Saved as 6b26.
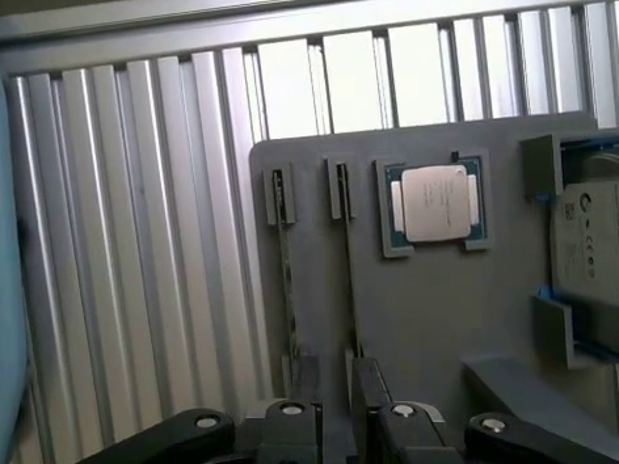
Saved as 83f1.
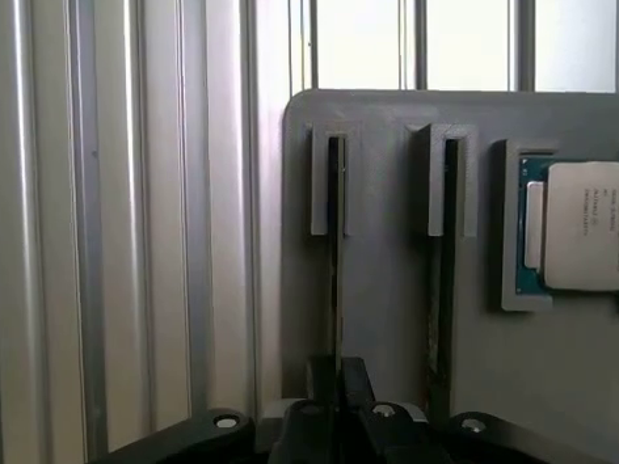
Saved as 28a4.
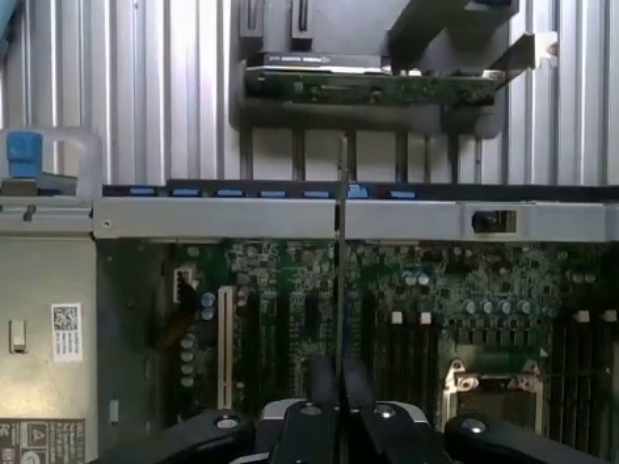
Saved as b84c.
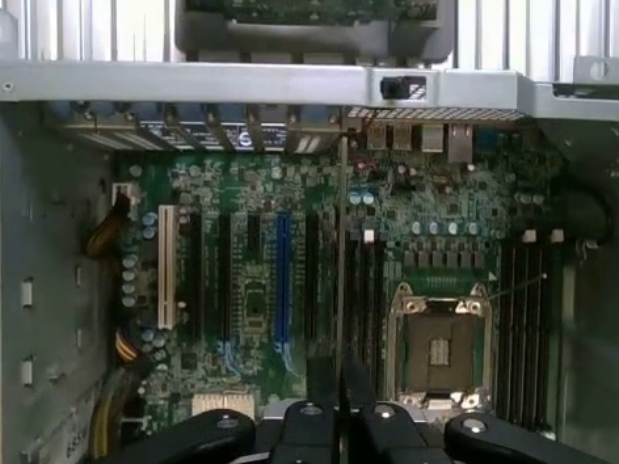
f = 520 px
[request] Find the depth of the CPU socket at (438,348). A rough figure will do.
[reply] That's 15 inches.
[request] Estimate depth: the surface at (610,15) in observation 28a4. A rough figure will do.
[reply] Approximately 16 inches.
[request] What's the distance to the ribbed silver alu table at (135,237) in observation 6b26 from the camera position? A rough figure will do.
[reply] Roughly 12 inches.
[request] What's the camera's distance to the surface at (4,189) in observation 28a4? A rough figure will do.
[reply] Roughly 9 inches.
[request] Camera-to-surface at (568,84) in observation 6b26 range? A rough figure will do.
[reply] Maybe 12 inches.
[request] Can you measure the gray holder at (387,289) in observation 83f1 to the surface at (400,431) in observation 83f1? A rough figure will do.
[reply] 3 inches
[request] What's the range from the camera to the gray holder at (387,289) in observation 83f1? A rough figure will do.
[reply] It's roughly 7 inches from the lens.
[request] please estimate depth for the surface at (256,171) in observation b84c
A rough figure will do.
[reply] I'd say 15 inches.
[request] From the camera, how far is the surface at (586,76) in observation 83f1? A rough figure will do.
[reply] I'd estimate 7 inches.
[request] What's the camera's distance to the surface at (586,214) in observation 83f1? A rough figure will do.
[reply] It's roughly 7 inches from the lens.
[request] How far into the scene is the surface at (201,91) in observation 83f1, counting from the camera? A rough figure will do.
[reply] Its depth is about 7 inches.
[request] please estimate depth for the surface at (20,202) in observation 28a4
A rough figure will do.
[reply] It's roughly 8 inches from the lens.
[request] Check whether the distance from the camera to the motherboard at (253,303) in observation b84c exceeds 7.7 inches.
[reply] yes
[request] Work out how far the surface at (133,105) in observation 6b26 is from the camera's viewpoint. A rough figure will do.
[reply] 12 inches from the camera.
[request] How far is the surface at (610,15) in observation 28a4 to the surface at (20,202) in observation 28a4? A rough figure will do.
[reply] Approximately 17 inches.
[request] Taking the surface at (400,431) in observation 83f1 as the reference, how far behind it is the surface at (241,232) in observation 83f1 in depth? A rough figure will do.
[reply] Roughly 3 inches farther from the camera.
